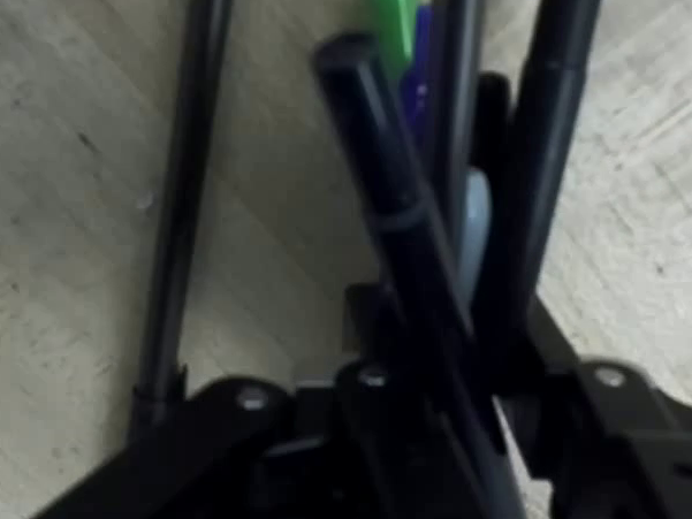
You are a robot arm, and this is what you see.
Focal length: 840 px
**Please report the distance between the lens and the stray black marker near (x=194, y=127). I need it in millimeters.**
153 mm

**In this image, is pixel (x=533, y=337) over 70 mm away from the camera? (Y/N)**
Y

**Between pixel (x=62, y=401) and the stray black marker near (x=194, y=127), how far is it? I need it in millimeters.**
72 mm

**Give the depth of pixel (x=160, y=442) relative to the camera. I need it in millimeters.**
108 mm

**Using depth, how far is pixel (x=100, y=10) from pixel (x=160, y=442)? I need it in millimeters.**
83 mm

